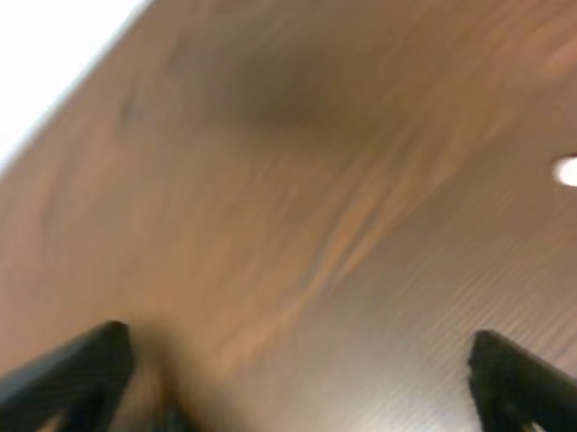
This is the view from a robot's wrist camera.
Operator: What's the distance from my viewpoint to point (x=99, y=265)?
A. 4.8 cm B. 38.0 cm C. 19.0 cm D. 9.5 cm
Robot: B
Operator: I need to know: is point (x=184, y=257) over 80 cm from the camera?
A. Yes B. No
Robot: B
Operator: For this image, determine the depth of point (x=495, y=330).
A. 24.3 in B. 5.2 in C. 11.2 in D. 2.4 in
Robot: C
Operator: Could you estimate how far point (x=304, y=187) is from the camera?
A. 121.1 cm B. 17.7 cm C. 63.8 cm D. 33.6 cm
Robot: D
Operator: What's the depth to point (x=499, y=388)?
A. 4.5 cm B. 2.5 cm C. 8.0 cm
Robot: C
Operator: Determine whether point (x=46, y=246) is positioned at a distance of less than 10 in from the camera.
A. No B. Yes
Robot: A
